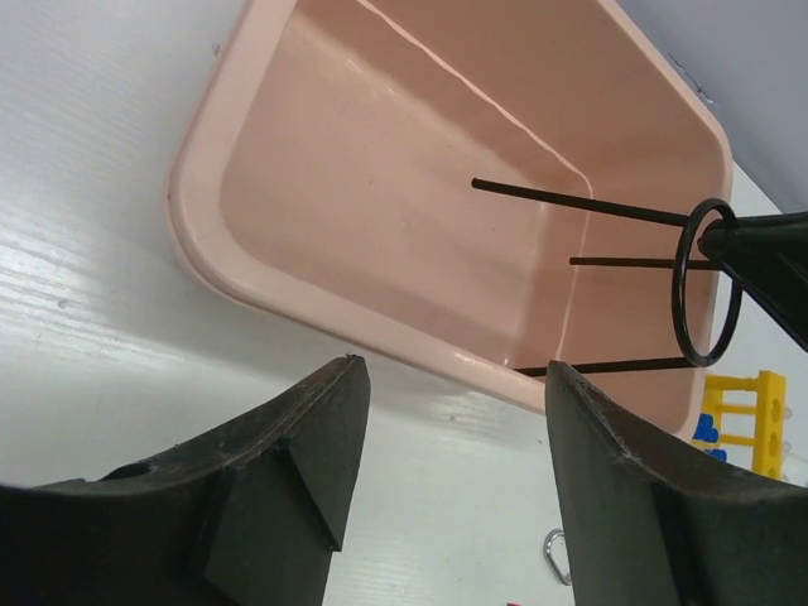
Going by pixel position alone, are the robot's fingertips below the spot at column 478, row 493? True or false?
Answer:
false
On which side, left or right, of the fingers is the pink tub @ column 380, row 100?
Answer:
left
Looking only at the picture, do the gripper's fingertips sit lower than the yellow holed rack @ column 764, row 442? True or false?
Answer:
false
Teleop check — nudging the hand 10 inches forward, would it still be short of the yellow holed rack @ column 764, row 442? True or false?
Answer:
false
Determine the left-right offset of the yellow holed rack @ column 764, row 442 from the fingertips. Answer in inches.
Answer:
right by 10.5
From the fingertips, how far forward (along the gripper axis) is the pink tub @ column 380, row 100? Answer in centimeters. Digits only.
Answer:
25.0
